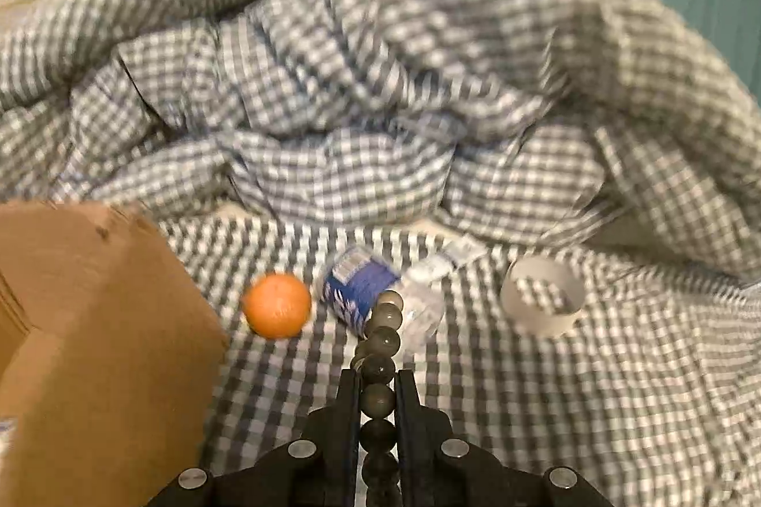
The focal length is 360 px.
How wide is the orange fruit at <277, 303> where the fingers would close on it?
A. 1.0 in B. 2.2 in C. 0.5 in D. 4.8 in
B
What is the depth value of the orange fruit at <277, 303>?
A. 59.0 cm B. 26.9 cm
B
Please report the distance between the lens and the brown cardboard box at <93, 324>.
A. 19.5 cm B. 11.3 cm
B
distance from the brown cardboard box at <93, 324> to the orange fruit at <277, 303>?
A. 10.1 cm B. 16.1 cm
B
